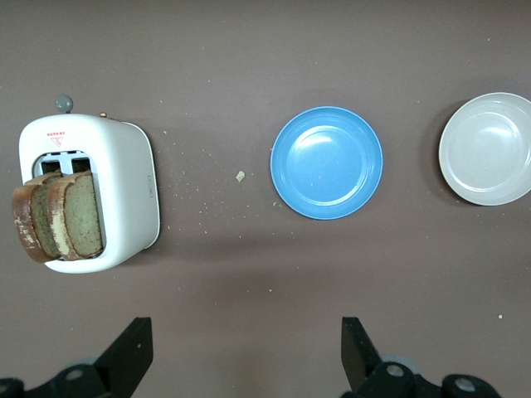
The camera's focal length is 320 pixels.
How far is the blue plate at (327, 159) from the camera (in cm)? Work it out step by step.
Physical size ~ 20.0 cm
Edge pixels: (286, 203), (366, 123)
Size in pixels = sqrt((366 - 286)**2 + (203 - 123)**2) = 113 px
Distance from the camera = focal length * physical size / size in pixels = 320 * 20.0 / 113 = 56.6 cm
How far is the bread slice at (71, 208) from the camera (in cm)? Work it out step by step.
Physical size ~ 10.3 cm
Edge pixels: (67, 176), (79, 257)
Size in pixels = sqrt((79 - 67)**2 + (257 - 176)**2) = 82 px
Distance from the camera = focal length * physical size / size in pixels = 320 * 10.3 / 82 = 40.2 cm
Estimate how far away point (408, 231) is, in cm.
60.9
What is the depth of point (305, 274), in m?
0.619
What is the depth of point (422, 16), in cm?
56.2
